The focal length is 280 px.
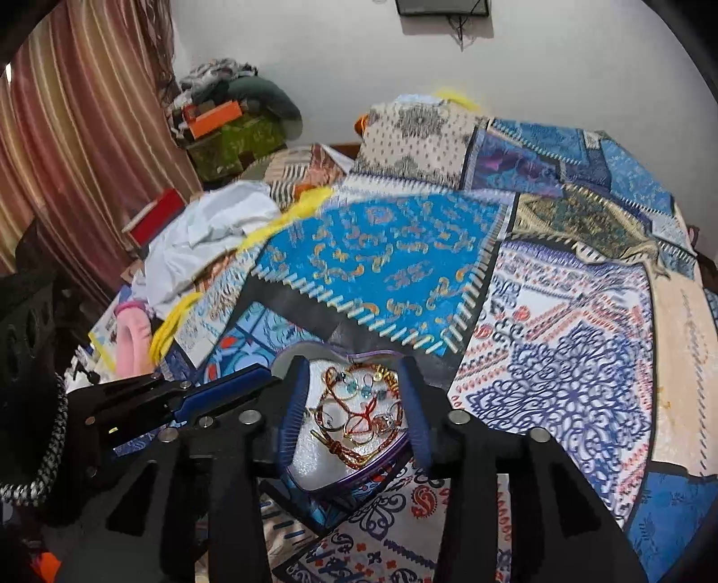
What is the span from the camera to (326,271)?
250 mm

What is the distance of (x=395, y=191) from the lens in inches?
18.28

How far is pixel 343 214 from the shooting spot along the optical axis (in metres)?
0.298

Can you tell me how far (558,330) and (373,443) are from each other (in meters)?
0.155

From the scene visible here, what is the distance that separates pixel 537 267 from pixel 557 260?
2.6 cm

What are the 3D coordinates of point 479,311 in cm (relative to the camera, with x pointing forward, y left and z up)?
(20.4, -10.3, -1.2)

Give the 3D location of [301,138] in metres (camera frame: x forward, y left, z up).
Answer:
(1.524, 0.304, 0.992)

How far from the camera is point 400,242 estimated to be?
0.862ft

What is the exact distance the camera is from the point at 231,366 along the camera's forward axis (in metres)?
0.219

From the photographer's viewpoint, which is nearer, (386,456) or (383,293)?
(386,456)

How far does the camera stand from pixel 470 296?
0.692 feet

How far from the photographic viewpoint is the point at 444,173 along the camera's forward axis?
433mm

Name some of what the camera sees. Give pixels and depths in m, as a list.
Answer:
- patchwork bedspread (561, 359): 0.141 m
- orange case (216, 119): 1.066 m

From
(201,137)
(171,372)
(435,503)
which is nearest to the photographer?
(435,503)

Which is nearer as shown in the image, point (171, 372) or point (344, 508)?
point (344, 508)

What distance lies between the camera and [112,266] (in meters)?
1.158

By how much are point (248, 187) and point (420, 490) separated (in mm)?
947

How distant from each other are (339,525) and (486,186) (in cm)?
51.7
